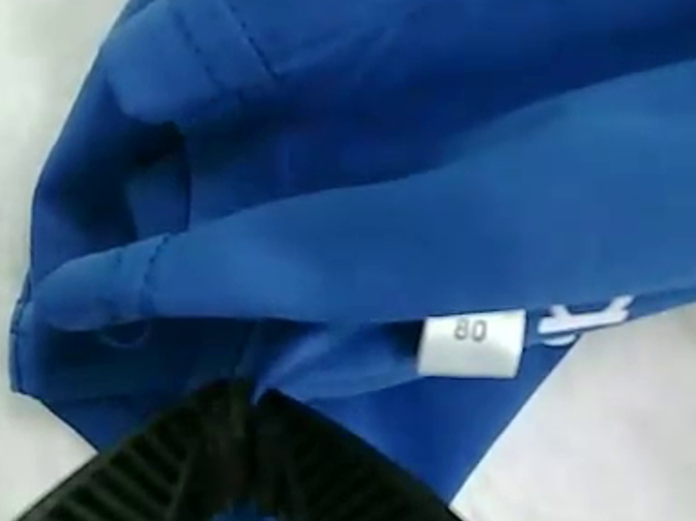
**For this image, determine the depth of the point at [22, 350].**
15.6 centimetres

**If I'm looking through this camera, how far away is the small white label @ [469, 344]?**
13.3 centimetres

**the depth at the point at [628, 386]?**
16.4 centimetres

**Measure how much further back the point at [429, 451] is relative to the point at [208, 416].**
3.7 centimetres

**Compared with the point at [328, 480], is the point at [505, 438] closer to the camera? (Y/N)**
N

**depth from camera for the point at [536, 382]**
16.0 centimetres

**Next, the distance between the small white label @ [469, 344] and the point at [22, 350].**
8.7 centimetres

**What distance is there between the point at [505, 438] and the point at [208, 416]?**
7.1 centimetres

